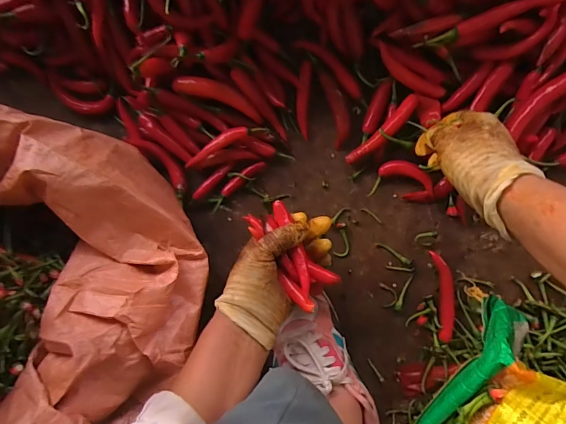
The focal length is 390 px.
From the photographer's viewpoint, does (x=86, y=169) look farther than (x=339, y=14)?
No

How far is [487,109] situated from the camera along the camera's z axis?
450 mm

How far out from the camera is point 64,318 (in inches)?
14.43

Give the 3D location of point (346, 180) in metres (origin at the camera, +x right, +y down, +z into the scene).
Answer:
(0.080, -0.040, 0.492)

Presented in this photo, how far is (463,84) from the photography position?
45.3 centimetres

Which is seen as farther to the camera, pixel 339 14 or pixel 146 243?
pixel 339 14

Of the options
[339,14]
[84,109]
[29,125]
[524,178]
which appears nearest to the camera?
[524,178]

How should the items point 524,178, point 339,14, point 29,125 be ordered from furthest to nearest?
point 339,14 > point 29,125 > point 524,178

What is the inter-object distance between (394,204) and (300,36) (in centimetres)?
23.8

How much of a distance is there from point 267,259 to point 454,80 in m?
0.302

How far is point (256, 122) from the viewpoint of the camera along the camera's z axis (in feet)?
1.598

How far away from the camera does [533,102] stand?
41.9 centimetres

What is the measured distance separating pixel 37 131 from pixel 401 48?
39.2 cm

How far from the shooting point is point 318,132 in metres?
0.490

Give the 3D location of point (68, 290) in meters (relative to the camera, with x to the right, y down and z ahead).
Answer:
(-0.213, 0.078, 0.387)

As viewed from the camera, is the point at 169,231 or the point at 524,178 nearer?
the point at 524,178

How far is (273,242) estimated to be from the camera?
0.375 metres

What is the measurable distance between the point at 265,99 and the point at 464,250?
1.001ft

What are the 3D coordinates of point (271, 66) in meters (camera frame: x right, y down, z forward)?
(-0.015, -0.181, 0.486)

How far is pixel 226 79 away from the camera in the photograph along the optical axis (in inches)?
18.83

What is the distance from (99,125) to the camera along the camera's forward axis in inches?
20.76

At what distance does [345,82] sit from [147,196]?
0.267 metres

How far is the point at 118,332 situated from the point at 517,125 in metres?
0.464
